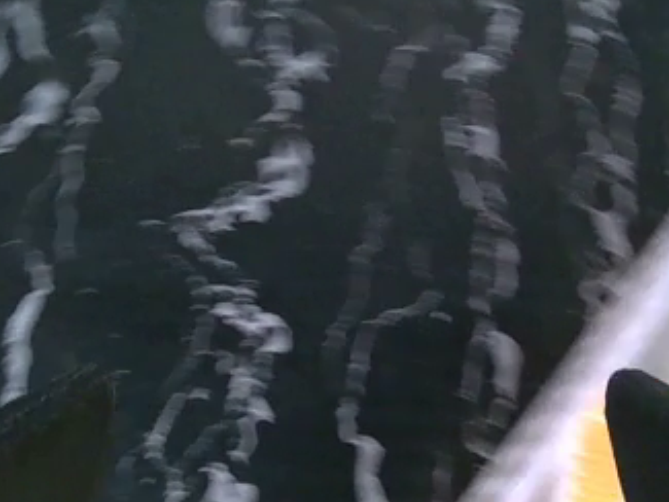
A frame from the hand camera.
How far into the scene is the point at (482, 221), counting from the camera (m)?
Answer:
0.358 metres.
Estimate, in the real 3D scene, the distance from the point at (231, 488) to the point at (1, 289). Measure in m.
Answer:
0.122 metres.
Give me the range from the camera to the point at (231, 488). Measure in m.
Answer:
0.315 metres.
